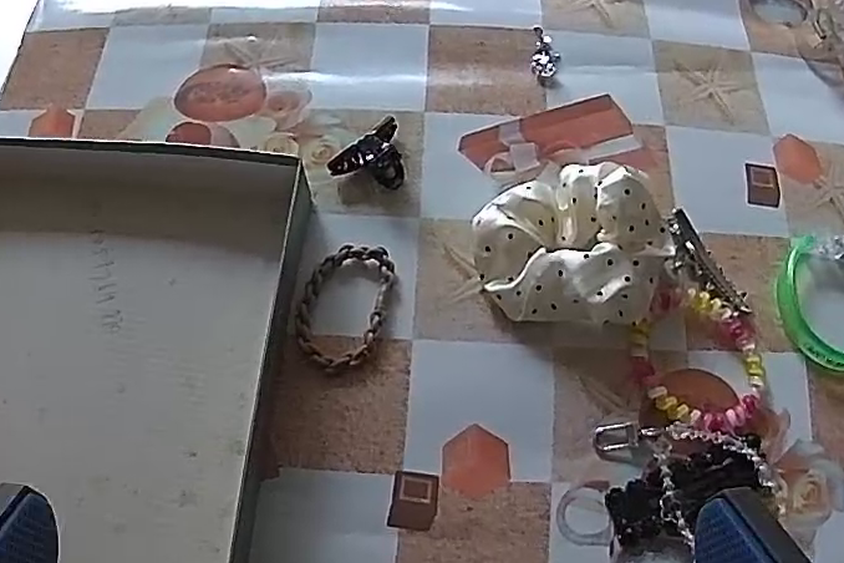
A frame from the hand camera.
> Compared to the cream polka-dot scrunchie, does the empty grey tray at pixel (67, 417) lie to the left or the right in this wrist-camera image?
Left.
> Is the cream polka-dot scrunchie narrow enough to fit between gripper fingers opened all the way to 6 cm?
No.
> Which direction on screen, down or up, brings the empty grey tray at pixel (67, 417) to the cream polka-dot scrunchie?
Up.
